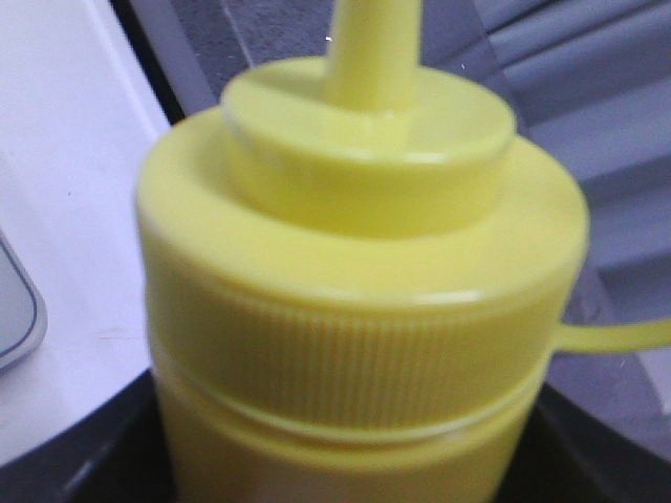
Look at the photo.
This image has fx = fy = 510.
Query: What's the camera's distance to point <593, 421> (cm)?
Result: 7.3 centimeters
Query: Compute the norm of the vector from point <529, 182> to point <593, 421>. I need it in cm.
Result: 3.5 centimeters
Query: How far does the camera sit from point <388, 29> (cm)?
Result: 5.9 centimeters
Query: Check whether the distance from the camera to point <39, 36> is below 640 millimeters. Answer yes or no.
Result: yes
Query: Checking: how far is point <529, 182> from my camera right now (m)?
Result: 0.075 meters
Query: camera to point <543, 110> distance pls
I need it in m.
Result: 0.873 meters
